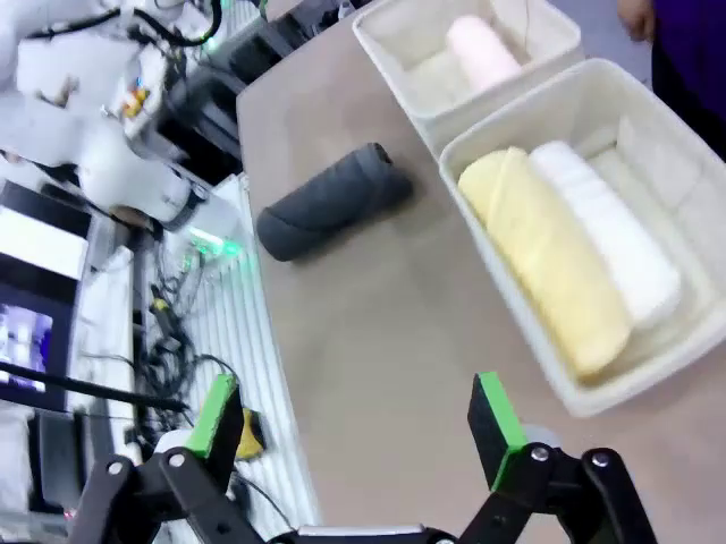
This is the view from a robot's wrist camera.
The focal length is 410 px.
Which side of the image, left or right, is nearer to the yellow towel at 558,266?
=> right
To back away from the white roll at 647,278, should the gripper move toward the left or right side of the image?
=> left
